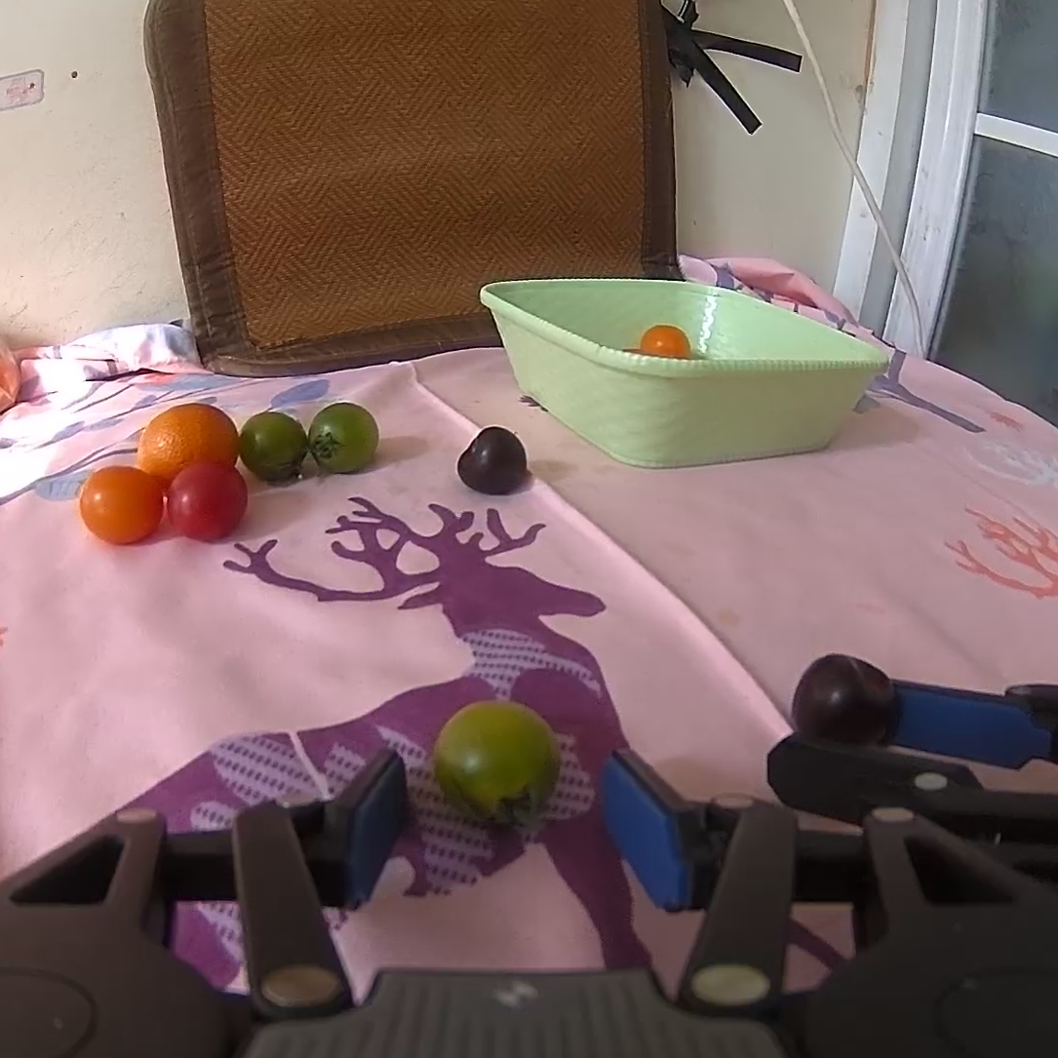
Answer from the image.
- Going by the image alone, is the woven brown cushion at (415, 133) on the right or the left of the green basket at (679, 411)?
- Left
- Going by the image alone, is the green tomato at (494, 759) on the right or the left of the green basket at (679, 411)?
- Left
- To be placed on the woven brown cushion at (415, 133), does the green tomato at (494, 759) have to go down or up in the frame?
- Up
- Which is it for the woven brown cushion at (415, 133) to reach the green basket at (679, 411): farther from the camera, or closer to it?
- Closer
- Is the green tomato at (494, 759) wider than 1 cm in width?
- Yes
- Relative to the woven brown cushion at (415, 133), is the green tomato at (494, 759) closer to or farther from the camera?
- Closer
- Which vertical direction in the frame gets the green tomato at (494, 759) over to the green basket at (679, 411)?
- Up
